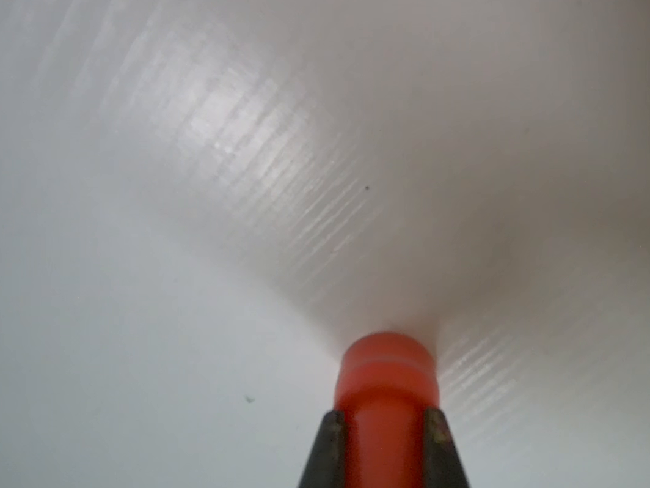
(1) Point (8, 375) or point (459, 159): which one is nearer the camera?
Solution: The nearer one is point (459, 159).
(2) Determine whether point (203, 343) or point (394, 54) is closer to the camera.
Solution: Point (394, 54), by the look of it.
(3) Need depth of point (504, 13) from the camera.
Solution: About 6.2 cm from the camera.
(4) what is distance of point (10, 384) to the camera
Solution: About 12.2 cm.
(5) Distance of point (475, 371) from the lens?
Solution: Estimated at 10.2 cm.
